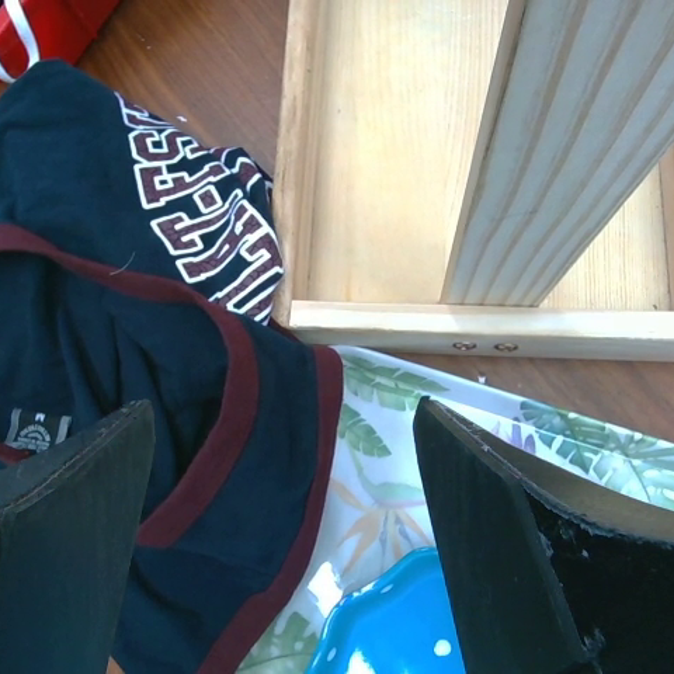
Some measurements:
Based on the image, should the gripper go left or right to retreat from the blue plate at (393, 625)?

left

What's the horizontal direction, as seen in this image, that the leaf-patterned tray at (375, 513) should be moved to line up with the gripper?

left

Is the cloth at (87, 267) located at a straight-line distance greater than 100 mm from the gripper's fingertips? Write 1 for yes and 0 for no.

1

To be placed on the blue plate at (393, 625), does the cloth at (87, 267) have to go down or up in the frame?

down

